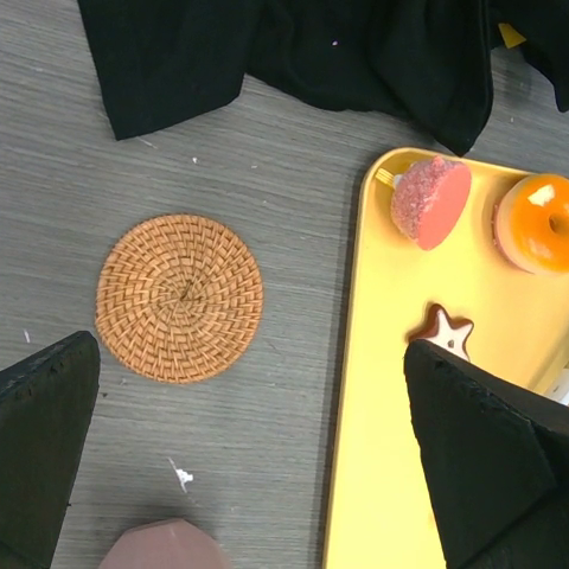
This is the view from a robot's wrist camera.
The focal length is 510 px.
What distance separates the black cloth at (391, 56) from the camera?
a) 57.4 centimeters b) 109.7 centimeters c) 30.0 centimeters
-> c
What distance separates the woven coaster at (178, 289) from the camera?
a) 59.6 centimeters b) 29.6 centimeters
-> b
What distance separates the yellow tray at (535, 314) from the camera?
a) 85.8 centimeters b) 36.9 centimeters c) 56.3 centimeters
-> b
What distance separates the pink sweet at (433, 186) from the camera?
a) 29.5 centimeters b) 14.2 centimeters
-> a
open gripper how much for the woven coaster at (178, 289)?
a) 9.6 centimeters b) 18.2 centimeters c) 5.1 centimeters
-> a
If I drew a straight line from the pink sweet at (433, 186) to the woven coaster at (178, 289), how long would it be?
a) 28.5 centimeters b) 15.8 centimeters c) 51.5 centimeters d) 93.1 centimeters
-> b
